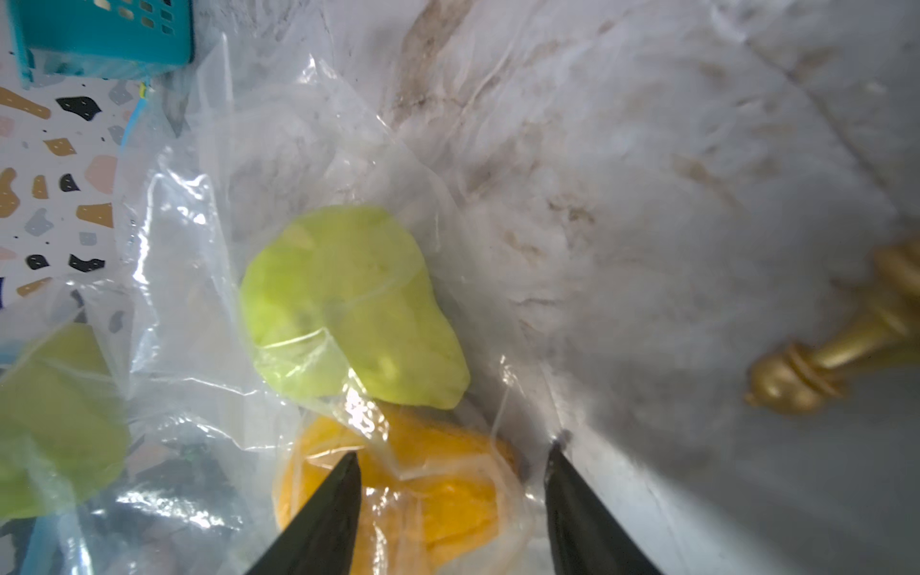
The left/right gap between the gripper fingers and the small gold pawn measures 73 millimetres to the right.
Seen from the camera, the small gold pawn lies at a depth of 69 millimetres.
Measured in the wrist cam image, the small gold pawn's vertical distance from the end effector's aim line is 41 millimetres up.
